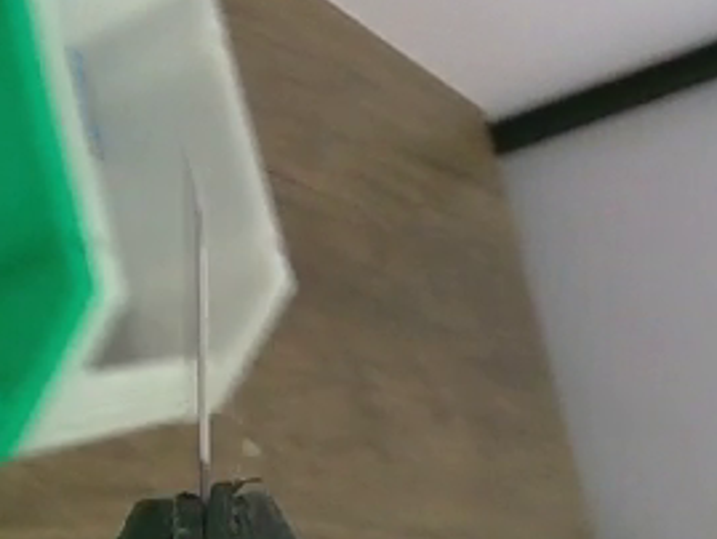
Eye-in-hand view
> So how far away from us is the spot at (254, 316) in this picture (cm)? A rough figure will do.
42 centimeters
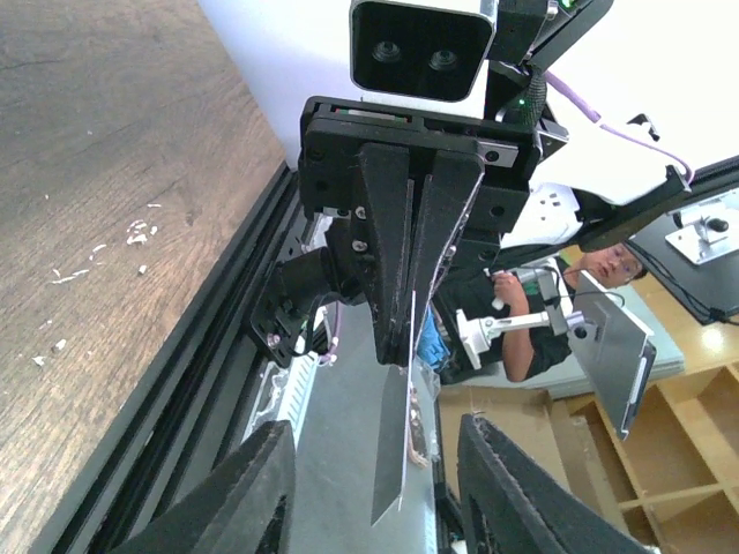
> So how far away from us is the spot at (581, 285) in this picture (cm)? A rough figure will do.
102 centimeters
